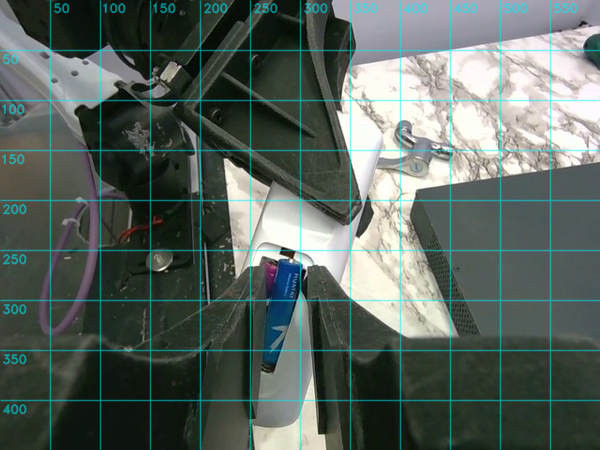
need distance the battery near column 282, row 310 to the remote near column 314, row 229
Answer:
Approximately 3.5 cm.
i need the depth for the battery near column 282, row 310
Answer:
Close to 14.9 cm.
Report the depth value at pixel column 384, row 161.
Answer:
47.2 cm from the camera.
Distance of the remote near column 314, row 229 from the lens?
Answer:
Around 15.6 cm.
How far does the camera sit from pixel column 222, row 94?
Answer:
Roughly 15.9 cm from the viewpoint.
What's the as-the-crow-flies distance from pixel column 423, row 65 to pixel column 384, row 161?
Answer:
Just about 26.0 cm.
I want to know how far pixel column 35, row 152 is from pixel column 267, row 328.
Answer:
Looks like 56.4 cm.
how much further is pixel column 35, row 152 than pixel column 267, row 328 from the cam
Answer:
Pixel column 35, row 152 sits 38.8 cm further back.
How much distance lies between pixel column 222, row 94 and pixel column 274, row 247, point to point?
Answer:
They're about 7.0 cm apart.
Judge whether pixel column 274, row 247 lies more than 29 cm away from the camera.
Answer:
nope
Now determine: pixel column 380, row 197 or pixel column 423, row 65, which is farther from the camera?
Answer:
That would be pixel column 423, row 65.
